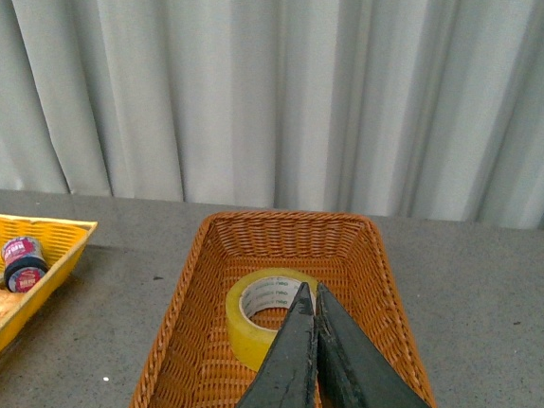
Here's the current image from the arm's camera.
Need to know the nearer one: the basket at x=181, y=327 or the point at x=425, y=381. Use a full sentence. Between the basket at x=181, y=327 and the point at x=425, y=381, the one that comes first in depth is the point at x=425, y=381.
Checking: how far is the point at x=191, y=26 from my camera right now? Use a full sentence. The camera sees the point at x=191, y=26 at a depth of 563 millimetres.
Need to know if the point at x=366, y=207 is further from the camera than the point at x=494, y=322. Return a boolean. True
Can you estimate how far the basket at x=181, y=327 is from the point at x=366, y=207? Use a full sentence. distance from the point at x=366, y=207 to the basket at x=181, y=327 is roughly 436 millimetres
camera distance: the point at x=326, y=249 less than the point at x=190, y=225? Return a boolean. True
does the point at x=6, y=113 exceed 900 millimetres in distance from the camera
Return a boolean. False
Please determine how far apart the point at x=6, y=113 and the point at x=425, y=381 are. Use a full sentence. A straight line from the point at x=6, y=113 to the point at x=425, y=381 would be 739 millimetres long.
